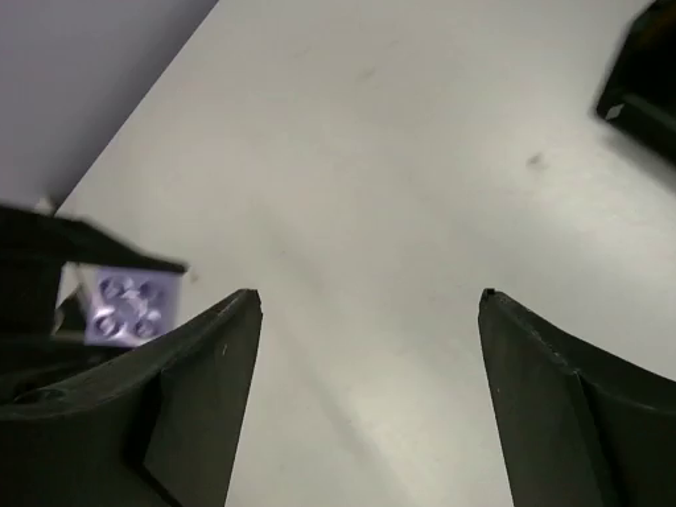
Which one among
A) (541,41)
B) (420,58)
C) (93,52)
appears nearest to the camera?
(541,41)

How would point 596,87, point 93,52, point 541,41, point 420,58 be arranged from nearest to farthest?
point 596,87 → point 541,41 → point 420,58 → point 93,52

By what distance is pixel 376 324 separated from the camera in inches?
16.60

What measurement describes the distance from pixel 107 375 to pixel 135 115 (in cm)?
67.2

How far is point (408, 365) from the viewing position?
398mm

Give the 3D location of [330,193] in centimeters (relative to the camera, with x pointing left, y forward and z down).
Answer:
(0.6, 47.9, -5.5)

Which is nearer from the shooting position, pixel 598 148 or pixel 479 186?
pixel 598 148

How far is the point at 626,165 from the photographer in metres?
0.346

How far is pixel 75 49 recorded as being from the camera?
2.128 ft

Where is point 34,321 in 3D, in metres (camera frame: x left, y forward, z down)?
(0.149, 0.266, 0.033)

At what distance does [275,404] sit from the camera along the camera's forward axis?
455 millimetres

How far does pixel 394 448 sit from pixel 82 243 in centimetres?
26.3

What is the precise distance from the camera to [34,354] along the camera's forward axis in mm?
223

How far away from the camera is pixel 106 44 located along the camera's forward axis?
66.1 centimetres

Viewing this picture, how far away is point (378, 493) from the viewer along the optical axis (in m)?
0.387

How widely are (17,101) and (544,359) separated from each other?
2.432 ft

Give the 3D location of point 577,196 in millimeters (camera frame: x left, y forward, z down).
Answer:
(-171, 359, -41)

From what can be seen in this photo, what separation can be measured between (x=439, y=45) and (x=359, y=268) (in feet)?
0.698

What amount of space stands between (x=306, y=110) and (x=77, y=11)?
13.04 inches

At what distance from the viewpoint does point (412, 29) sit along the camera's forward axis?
1.558 feet

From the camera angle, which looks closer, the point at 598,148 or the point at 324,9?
the point at 598,148

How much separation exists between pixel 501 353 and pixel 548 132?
1.009 feet

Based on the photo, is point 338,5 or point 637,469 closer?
point 637,469
